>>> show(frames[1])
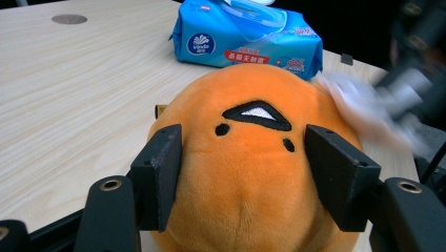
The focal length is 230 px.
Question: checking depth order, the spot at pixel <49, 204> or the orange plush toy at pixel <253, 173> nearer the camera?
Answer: orange plush toy at pixel <253, 173>

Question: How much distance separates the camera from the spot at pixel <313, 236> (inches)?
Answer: 3.1

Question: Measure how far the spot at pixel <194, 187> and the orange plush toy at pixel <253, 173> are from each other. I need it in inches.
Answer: 0.8

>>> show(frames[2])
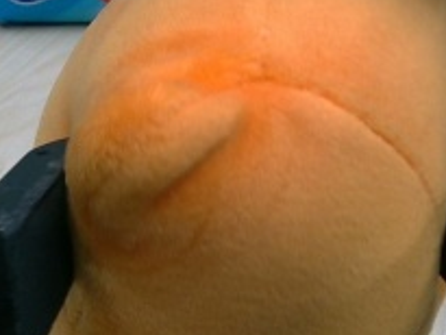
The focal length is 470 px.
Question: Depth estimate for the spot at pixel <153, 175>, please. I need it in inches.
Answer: 2.5

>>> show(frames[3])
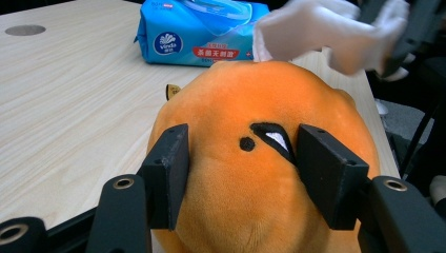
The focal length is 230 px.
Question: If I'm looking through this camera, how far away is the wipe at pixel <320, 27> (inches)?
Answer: 4.6

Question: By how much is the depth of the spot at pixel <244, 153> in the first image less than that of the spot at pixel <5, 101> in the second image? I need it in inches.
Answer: 5.4

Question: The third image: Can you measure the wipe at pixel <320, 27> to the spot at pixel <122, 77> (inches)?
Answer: 9.1

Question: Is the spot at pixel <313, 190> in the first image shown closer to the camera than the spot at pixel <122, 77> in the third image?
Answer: Yes

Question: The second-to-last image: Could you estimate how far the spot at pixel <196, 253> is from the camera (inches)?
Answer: 2.7

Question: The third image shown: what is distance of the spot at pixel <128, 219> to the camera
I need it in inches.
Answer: 2.0

